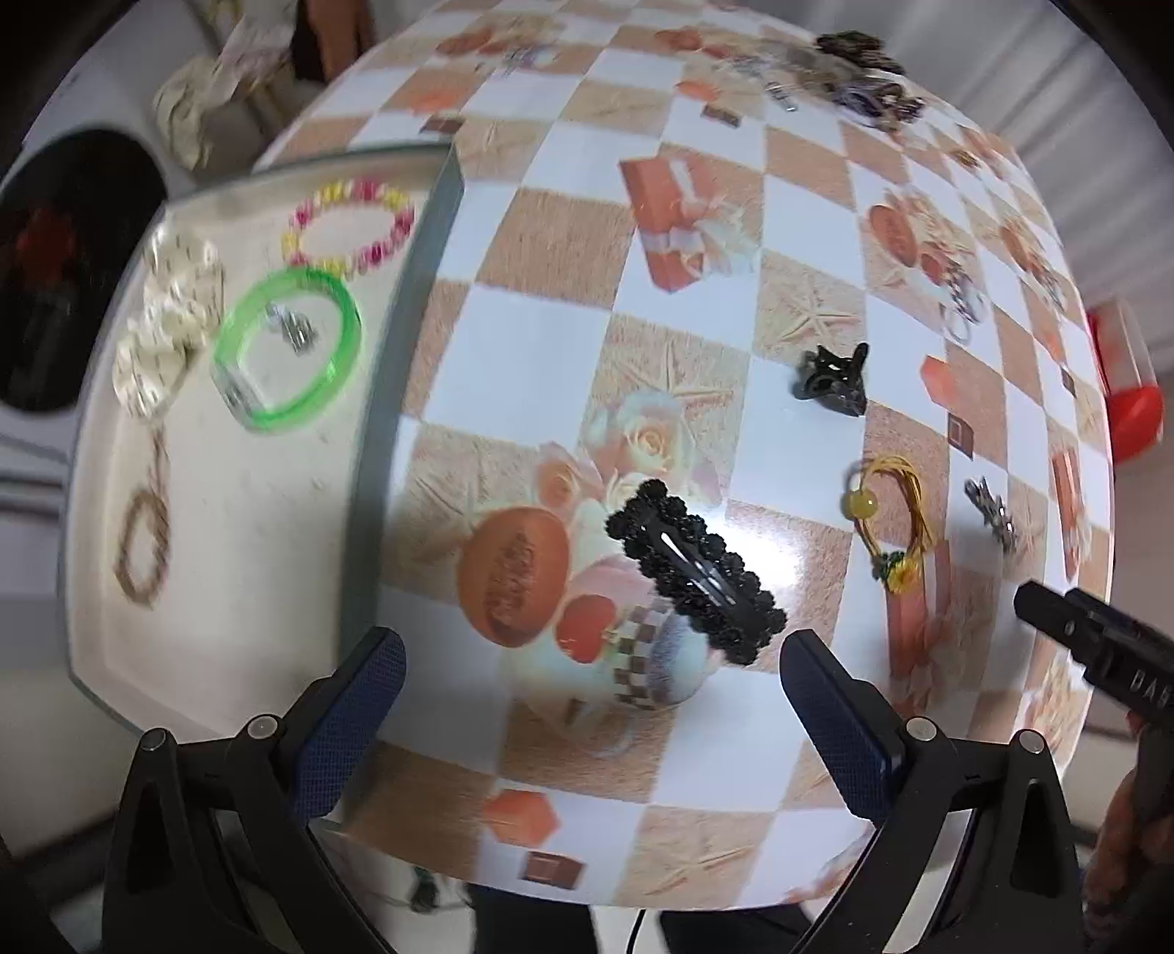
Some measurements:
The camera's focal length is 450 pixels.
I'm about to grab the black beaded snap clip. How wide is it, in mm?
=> 30 millimetres.
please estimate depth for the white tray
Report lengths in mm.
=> 152 millimetres.
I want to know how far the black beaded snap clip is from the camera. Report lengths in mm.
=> 165 millimetres.
